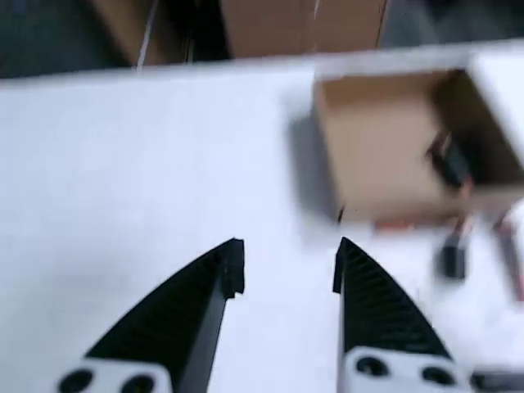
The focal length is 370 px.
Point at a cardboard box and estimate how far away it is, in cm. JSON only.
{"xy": [381, 120], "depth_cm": 38.9}
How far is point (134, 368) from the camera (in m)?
0.074
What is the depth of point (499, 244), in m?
0.310
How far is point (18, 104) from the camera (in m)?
0.461
